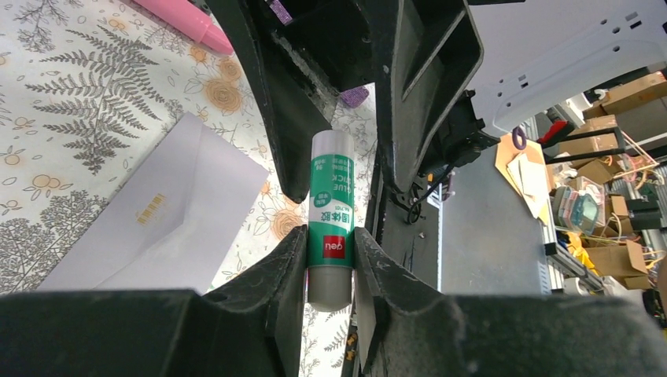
Operator: Is the spot at pixel (42, 162) further away from the camera than the spot at pixel (432, 71)?
[A] Yes
[B] No
Robot: A
Operator: Guess how far the spot at pixel (102, 181) is from the lens.
[A] 29 centimetres
[B] 3 centimetres
[C] 14 centimetres
[D] 6 centimetres
Robot: A
Operator: Need the closer of the spot at pixel (336, 206) and the spot at pixel (236, 261) to the camera.
[A] the spot at pixel (236, 261)
[B] the spot at pixel (336, 206)
Robot: B
Operator: Find the real distance, not the image one, between the spot at pixel (77, 125) and the spot at pixel (236, 261).
[A] 9 centimetres
[B] 37 centimetres
[C] 5 centimetres
[D] 19 centimetres
Robot: D
Operator: How far is it from the spot at pixel (102, 181) over to the spot at pixel (336, 206)?
[A] 25 centimetres
[B] 42 centimetres
Robot: A
Operator: distance the spot at pixel (506, 181) and the spot at pixel (42, 162)
[A] 172 centimetres
[B] 82 centimetres
[C] 19 centimetres
[D] 39 centimetres
Robot: B
